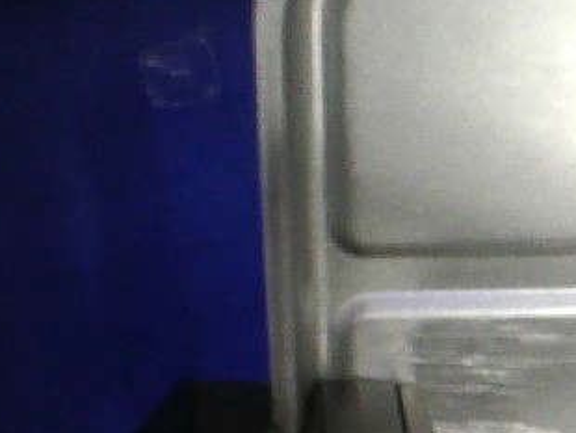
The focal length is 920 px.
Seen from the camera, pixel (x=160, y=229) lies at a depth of 36.5 cm.
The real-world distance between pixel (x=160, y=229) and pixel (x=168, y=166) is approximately 2.7 cm.
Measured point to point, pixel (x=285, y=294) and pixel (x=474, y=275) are 2.5 cm apart.
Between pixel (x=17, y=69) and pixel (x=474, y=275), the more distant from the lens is pixel (x=17, y=69).
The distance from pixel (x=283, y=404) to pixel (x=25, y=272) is 26.1 cm.
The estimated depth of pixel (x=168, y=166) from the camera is 37.4 cm.
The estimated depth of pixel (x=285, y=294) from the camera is 11.4 cm.
